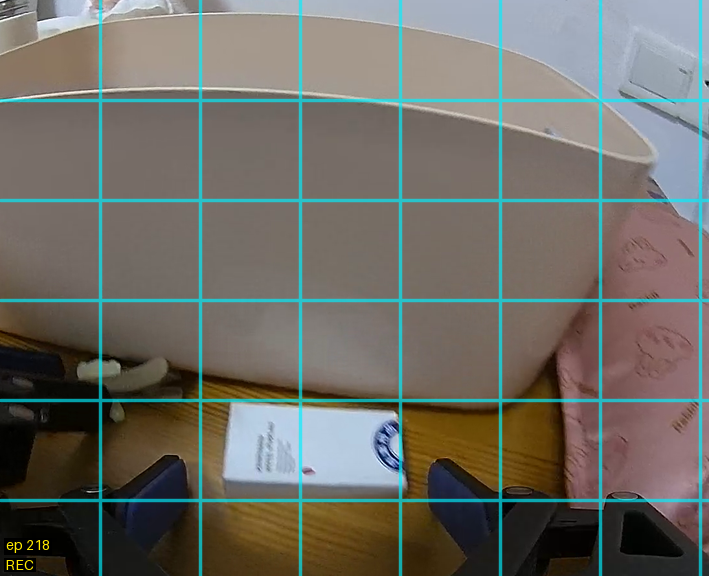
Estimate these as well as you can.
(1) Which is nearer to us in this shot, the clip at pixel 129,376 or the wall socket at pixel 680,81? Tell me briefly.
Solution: The clip is closest.
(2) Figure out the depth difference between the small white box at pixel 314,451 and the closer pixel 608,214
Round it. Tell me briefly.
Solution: Approximately 3 centimetres.
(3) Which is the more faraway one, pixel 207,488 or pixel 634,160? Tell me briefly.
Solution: Pixel 207,488.
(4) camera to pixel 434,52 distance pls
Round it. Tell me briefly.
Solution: About 27 centimetres from the camera.
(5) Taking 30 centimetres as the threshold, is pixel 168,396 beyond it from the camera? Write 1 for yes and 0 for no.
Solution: 0
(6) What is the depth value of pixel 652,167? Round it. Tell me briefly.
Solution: Pixel 652,167 sits about 11 centimetres away.
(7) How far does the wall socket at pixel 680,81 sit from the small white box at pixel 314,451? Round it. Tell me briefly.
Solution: I'd say 59 centimetres.
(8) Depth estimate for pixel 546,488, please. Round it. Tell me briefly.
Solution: Somewhere near 16 centimetres.
